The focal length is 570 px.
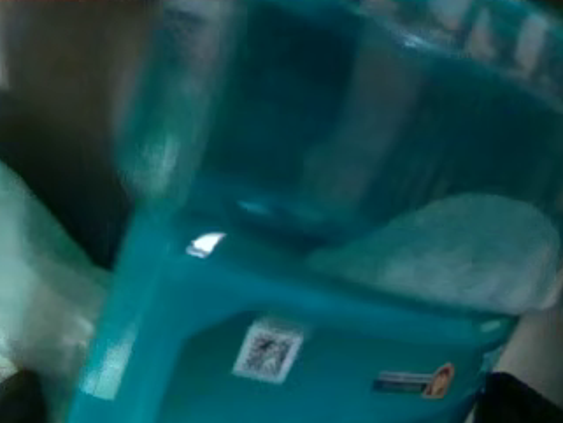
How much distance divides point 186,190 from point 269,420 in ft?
0.108

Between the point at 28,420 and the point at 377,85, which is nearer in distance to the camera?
the point at 377,85

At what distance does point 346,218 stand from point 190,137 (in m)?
0.021

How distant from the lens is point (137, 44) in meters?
0.094

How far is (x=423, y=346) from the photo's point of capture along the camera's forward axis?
78mm

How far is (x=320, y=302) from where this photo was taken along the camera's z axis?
0.072 m

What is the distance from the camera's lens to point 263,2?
61 mm

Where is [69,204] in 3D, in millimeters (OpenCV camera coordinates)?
(-39, -1, 103)

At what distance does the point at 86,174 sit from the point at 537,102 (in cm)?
7.4

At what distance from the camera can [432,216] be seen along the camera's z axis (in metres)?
0.073

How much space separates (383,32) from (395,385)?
0.153 ft

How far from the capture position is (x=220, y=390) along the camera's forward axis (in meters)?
0.073

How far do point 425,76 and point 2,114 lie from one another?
0.234 feet

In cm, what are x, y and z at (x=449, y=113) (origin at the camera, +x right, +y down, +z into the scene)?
(2.0, -1.2, 6.9)

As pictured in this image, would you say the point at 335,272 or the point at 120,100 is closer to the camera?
the point at 335,272

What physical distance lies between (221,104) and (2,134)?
0.177 ft

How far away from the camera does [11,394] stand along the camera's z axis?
0.287 feet

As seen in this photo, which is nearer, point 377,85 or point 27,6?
point 377,85

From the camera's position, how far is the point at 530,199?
0.078m

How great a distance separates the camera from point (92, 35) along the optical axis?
0.092 metres

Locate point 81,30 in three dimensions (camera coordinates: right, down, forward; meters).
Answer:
(-0.033, -0.030, 0.092)
